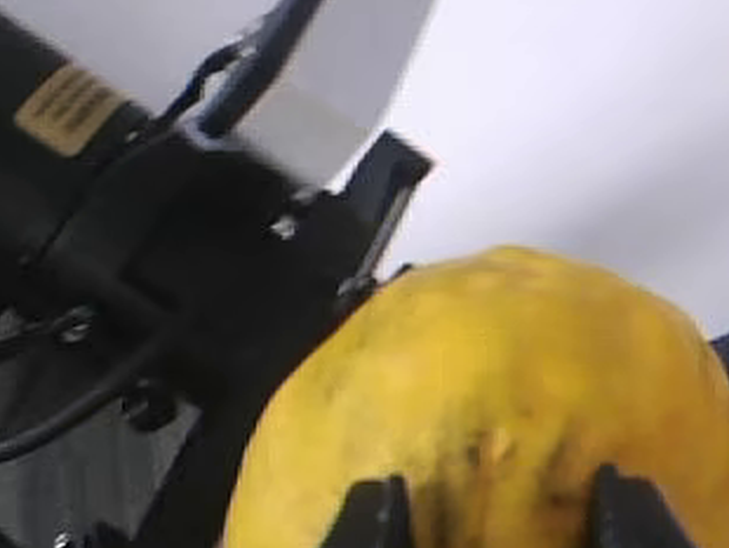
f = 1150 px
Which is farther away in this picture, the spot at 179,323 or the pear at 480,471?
the spot at 179,323

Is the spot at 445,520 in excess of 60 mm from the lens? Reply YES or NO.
YES

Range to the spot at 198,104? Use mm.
243 mm

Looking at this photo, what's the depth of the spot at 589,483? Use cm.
11.2 cm

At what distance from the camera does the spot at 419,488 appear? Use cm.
11.1 cm

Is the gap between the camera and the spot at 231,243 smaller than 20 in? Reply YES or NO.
YES

